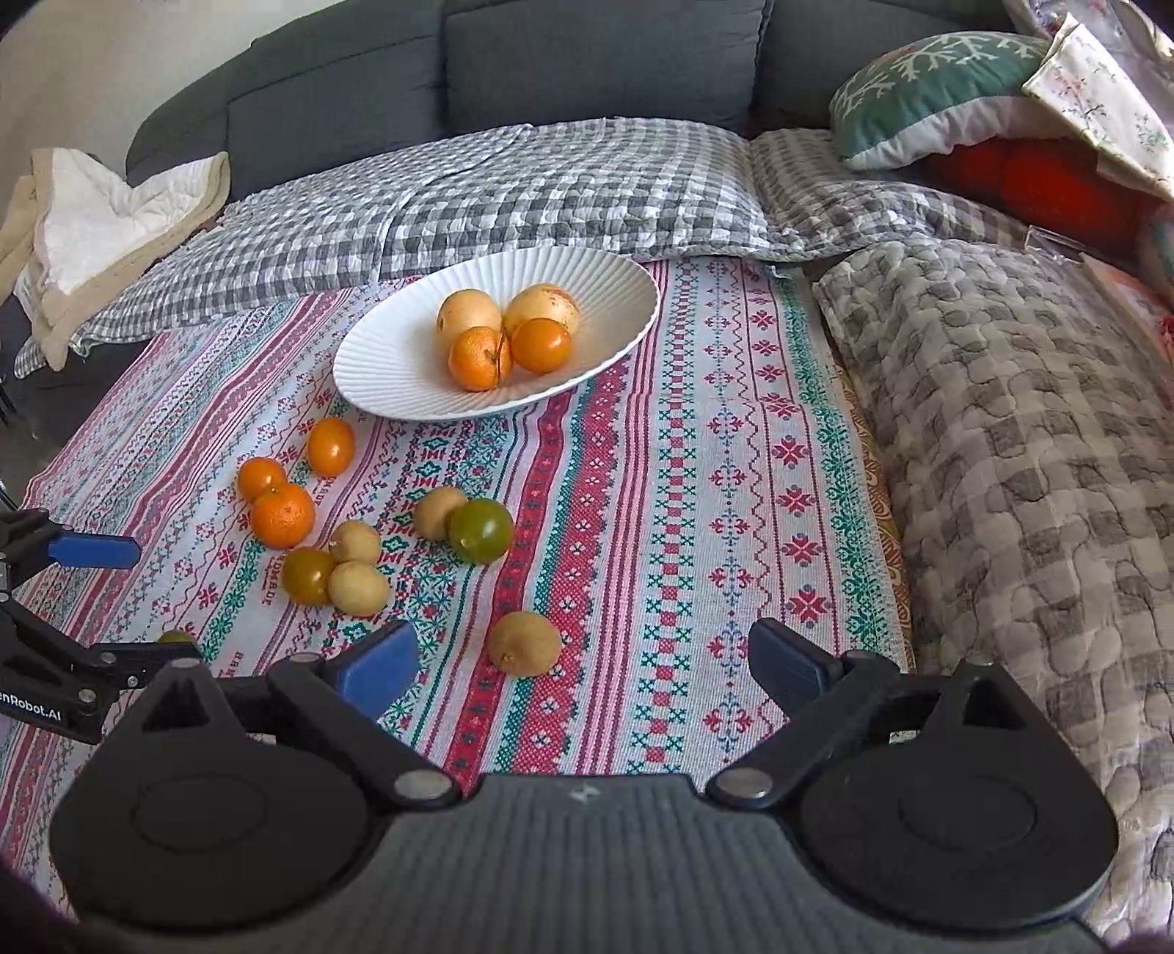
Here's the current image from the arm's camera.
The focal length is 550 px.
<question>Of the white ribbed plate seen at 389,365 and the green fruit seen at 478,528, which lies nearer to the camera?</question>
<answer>the green fruit</answer>
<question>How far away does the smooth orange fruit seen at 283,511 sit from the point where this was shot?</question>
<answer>25.8 centimeters</answer>
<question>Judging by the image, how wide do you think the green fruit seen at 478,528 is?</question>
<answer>2.9 centimeters</answer>
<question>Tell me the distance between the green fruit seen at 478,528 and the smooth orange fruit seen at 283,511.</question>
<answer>11.6 centimeters</answer>
